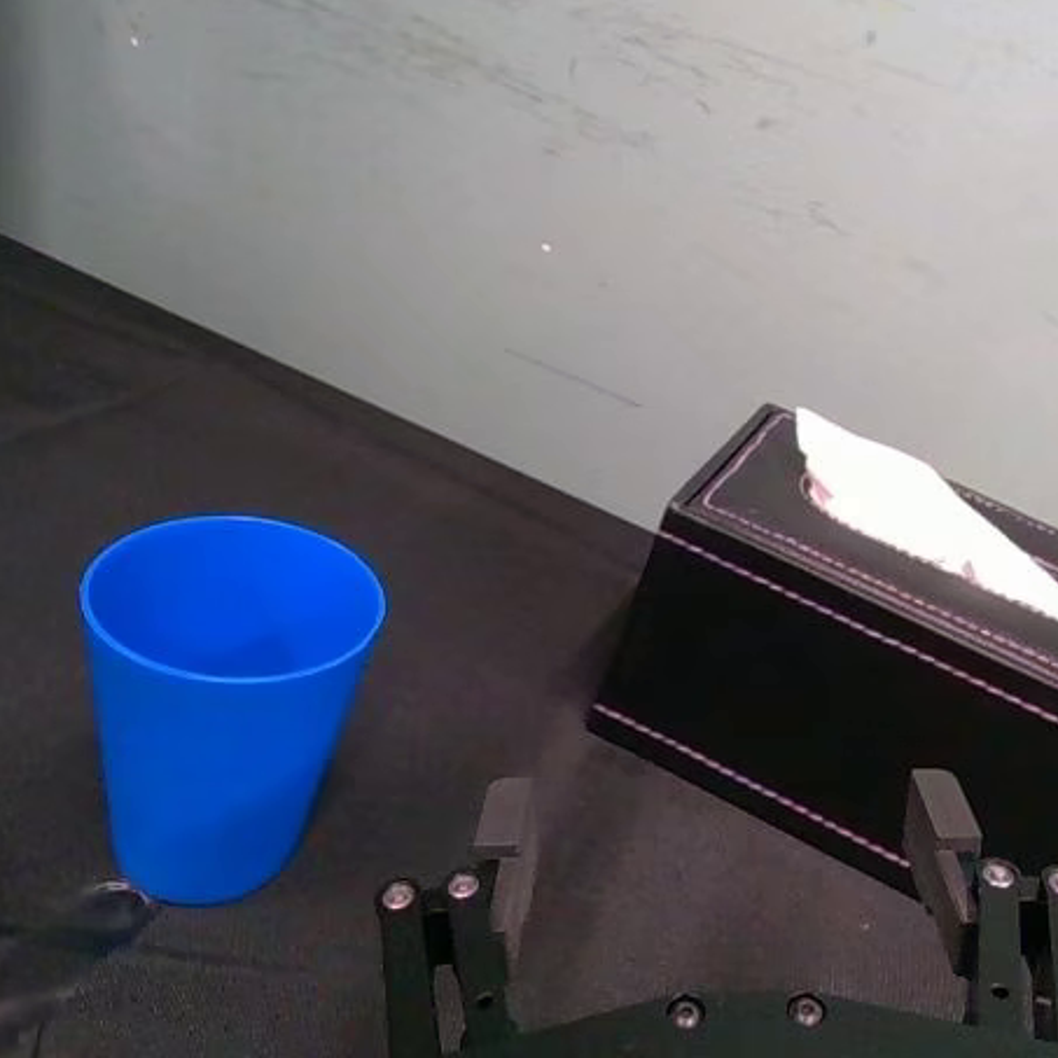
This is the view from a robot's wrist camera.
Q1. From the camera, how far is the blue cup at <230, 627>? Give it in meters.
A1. The depth is 0.243 meters.

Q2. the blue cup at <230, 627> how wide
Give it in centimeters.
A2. I'd say 5.4 centimeters.

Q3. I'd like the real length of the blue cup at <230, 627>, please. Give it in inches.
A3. Maybe 3.6 inches.

